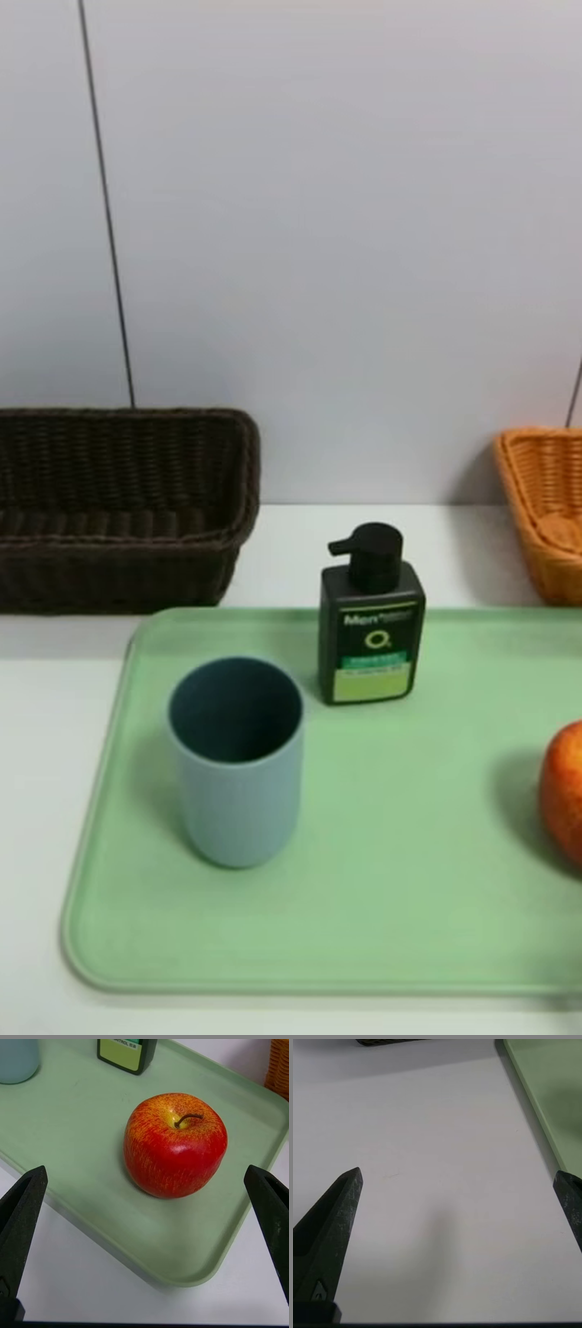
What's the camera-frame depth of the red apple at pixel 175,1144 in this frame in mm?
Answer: 173 mm.
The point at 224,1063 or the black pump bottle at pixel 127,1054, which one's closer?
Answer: The black pump bottle at pixel 127,1054.
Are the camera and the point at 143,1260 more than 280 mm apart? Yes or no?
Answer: No.
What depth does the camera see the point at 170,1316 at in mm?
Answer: 182 mm.
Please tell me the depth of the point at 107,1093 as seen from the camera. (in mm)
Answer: 287 mm.
